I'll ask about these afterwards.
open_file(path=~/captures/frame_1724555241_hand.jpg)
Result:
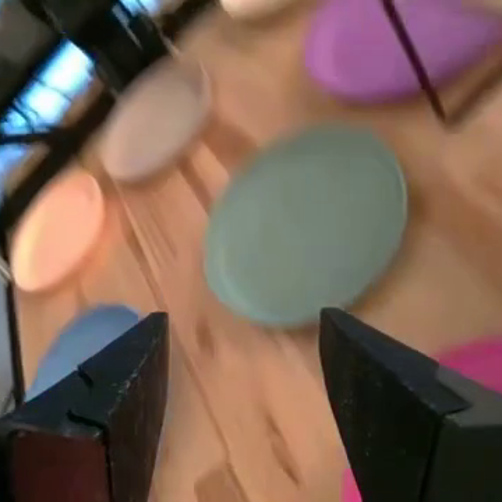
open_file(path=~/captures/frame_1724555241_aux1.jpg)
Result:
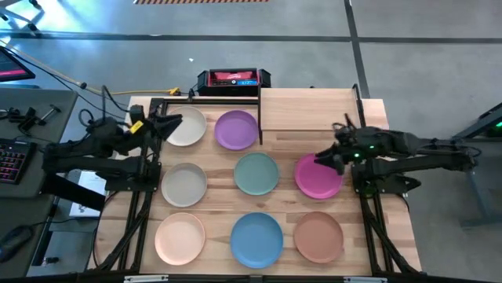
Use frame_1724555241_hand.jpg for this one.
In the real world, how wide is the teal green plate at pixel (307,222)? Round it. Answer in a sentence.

I'd put it at 18 cm.

